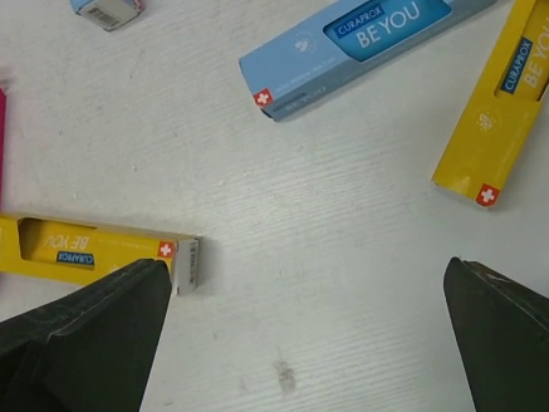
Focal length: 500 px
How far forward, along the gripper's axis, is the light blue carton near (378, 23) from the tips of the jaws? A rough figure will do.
7 in
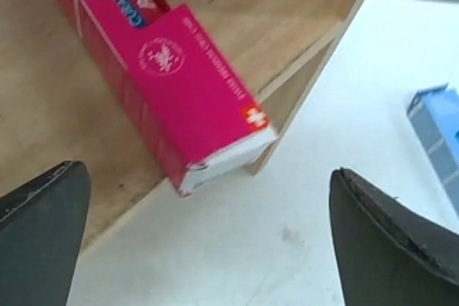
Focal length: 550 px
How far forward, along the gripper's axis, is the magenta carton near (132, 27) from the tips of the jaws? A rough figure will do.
3 in
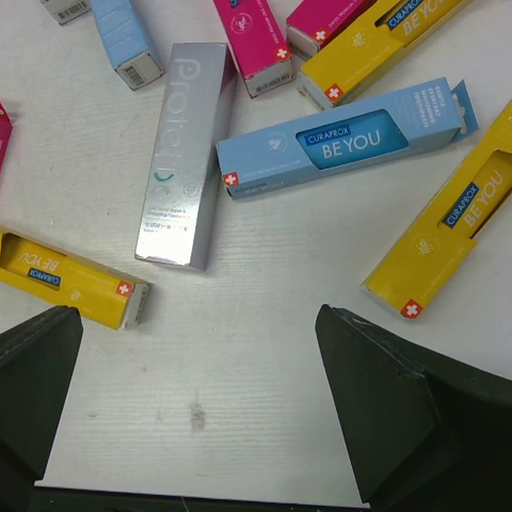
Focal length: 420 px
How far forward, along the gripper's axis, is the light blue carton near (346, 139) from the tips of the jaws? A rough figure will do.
6 in
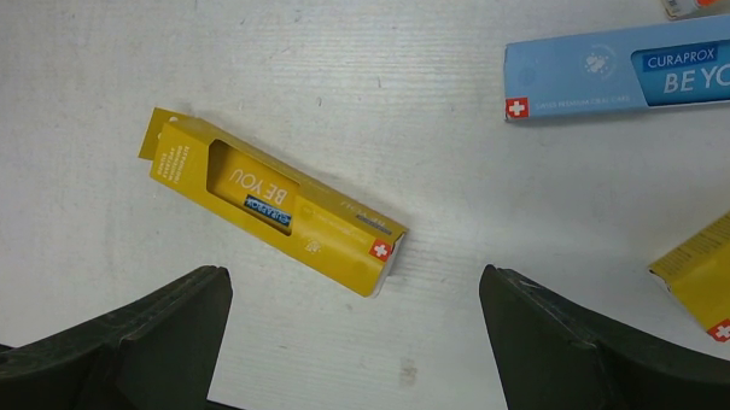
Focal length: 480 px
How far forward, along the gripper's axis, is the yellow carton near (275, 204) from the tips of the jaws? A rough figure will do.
4 in
